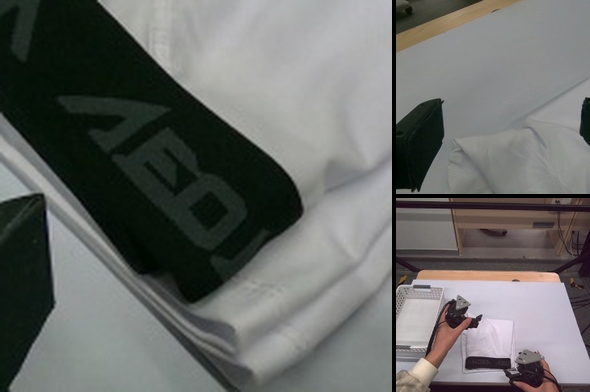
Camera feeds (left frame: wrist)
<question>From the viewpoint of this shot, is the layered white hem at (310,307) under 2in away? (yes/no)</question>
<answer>No</answer>
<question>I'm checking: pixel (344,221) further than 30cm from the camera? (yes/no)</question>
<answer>No</answer>
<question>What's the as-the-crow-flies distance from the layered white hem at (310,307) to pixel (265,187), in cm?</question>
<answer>About 2.9cm</answer>
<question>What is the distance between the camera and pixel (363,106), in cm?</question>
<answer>About 15.2cm</answer>
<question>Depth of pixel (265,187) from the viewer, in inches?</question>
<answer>About 4.8in</answer>
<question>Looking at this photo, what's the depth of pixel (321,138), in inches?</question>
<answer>About 5.8in</answer>
